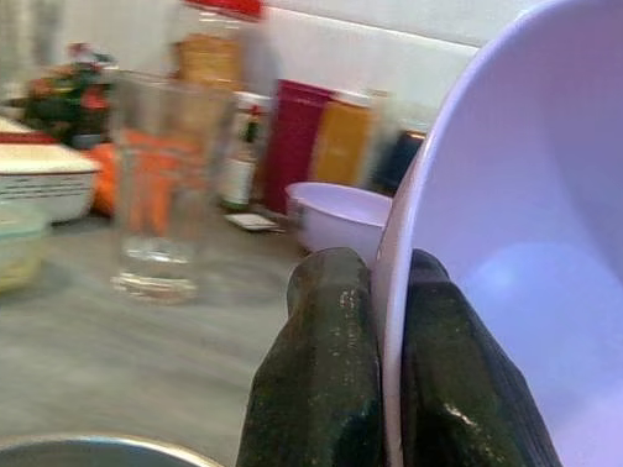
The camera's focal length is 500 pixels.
The scene depth at the small lilac bowl at [338, 218] is 45.1 centimeters.
The scene depth at pixel [113, 460] is 17.8 centimeters.
The scene depth at pixel [611, 393] is 13.5 centimeters.
The scene depth at pixel [589, 263] is 13.4 centimeters.
The scene depth at pixel [566, 373] is 13.2 centimeters.
